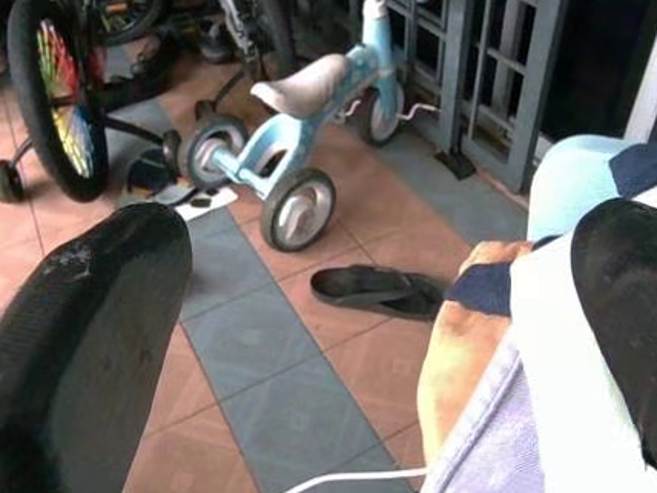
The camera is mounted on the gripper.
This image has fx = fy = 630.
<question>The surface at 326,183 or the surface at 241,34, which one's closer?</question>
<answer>surface at 326,183</answer>
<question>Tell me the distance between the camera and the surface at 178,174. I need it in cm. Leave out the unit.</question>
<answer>129</answer>
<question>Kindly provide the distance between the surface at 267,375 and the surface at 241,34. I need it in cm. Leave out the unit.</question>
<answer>76</answer>
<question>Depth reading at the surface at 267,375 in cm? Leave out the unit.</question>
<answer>99</answer>
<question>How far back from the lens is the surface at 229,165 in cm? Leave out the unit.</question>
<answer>122</answer>
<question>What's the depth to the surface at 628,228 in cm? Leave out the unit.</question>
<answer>9</answer>
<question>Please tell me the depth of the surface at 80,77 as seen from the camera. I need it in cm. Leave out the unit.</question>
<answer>122</answer>
